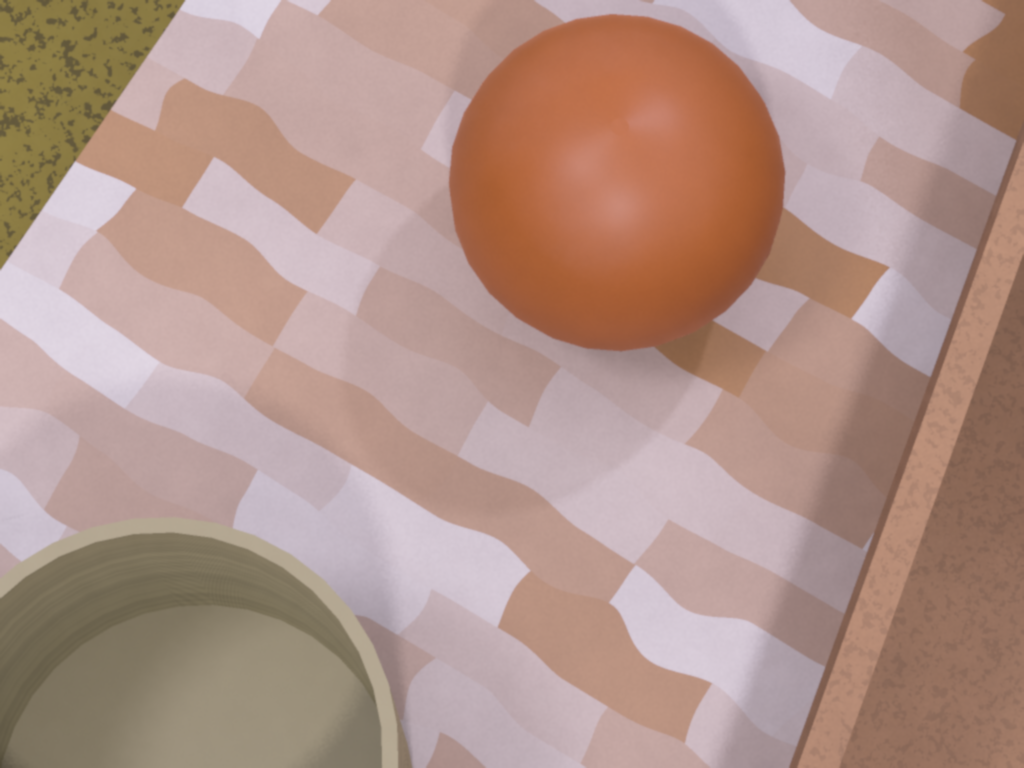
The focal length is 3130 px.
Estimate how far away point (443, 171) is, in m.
0.702
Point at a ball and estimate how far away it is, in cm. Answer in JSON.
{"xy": [617, 182], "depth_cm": 62.8}
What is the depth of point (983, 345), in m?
0.612
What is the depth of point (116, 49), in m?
1.684
